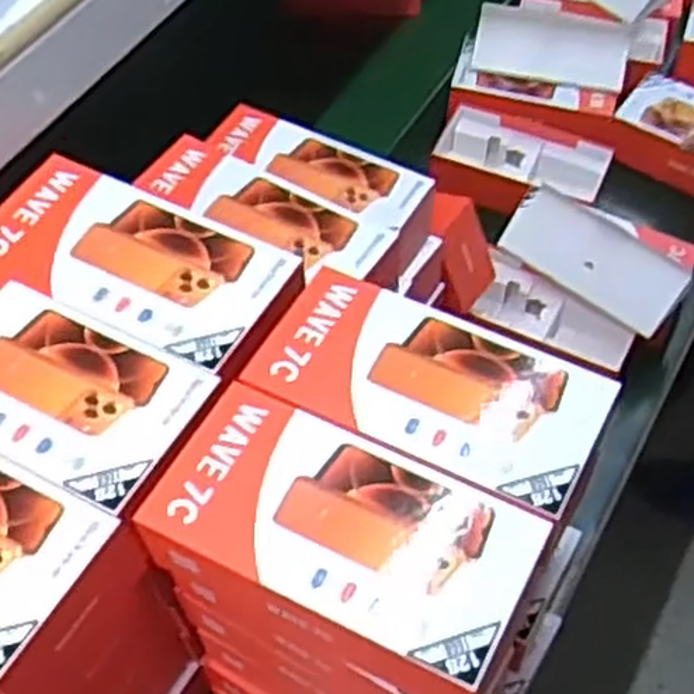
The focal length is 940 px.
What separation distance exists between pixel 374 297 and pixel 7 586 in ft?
0.793

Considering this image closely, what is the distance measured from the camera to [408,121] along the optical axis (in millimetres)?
1160

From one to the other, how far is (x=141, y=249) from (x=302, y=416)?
0.491 feet

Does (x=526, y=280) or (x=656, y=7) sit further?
(x=656, y=7)

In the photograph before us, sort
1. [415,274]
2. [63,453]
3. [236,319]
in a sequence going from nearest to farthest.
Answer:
[63,453] → [236,319] → [415,274]

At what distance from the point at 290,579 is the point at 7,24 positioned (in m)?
0.365

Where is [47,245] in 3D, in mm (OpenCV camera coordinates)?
(-173, -58, 561)

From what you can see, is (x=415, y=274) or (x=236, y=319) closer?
(x=236, y=319)

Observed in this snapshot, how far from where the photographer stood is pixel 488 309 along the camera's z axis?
3.115 feet

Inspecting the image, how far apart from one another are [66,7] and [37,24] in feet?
0.081

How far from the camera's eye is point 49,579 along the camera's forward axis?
0.435m

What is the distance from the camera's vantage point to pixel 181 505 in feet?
1.500

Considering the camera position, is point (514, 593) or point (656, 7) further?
point (656, 7)

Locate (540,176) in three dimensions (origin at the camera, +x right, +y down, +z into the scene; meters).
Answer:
(0.215, -0.189, 1.053)

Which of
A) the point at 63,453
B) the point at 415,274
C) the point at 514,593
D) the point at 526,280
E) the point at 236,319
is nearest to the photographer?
the point at 514,593

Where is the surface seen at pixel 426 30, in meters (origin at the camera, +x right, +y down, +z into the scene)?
(0.107, -0.421, 1.287)

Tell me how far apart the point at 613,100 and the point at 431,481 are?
76.5 cm

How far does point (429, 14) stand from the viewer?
131.7 centimetres

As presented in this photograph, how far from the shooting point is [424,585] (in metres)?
0.415

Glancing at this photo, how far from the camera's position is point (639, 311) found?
875 mm

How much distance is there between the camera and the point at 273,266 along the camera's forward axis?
547 mm

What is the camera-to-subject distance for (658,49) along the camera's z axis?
3.903 ft

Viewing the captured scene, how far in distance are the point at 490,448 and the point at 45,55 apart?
1.178 ft
